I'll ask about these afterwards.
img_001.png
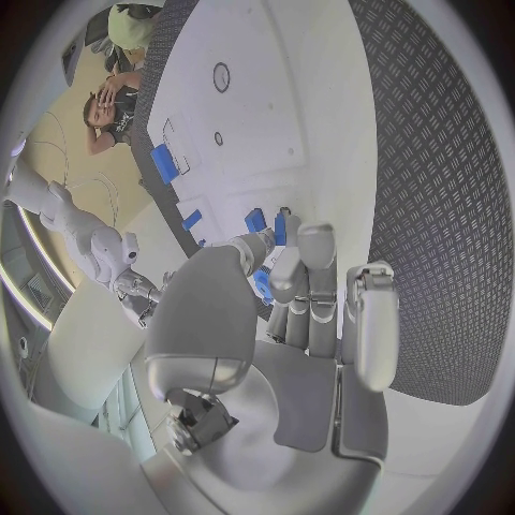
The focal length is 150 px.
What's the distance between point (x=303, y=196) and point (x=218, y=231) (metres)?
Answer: About 0.173 m.
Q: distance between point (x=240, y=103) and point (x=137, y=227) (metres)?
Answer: About 1.558 m.
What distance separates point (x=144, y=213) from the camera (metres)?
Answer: About 1.172 m.
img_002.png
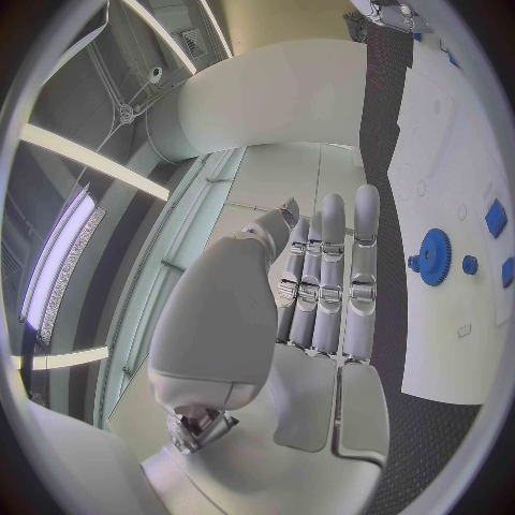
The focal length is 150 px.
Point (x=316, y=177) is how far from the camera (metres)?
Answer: About 1.347 m.
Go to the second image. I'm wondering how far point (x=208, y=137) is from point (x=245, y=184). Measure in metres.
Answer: About 0.587 m.
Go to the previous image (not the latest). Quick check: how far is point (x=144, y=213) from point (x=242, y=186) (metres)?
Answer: About 1.559 m.
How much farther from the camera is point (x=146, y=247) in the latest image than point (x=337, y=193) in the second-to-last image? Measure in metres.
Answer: 1.381 m.
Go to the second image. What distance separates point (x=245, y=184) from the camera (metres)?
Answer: About 1.483 m.
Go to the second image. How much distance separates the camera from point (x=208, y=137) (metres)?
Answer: About 1.302 m.
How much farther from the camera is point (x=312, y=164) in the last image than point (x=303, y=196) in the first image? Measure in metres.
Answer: 1.297 m.
